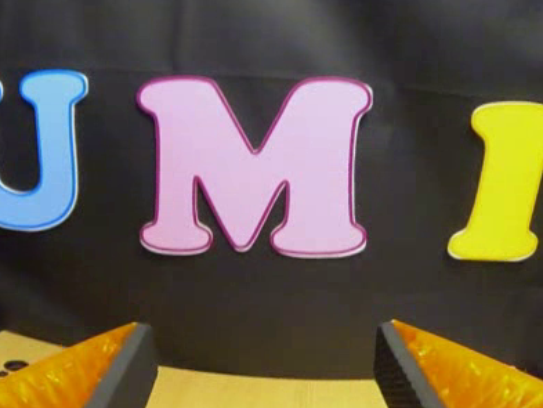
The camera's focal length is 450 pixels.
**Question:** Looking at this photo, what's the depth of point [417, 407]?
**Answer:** 9.8 centimeters

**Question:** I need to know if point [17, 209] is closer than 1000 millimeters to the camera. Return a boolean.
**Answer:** true

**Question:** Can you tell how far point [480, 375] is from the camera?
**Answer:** 10.4 centimeters

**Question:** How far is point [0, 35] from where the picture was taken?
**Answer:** 60.8 centimeters

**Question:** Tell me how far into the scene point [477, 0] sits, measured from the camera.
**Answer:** 57.4 centimeters

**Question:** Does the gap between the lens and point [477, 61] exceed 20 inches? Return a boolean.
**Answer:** true

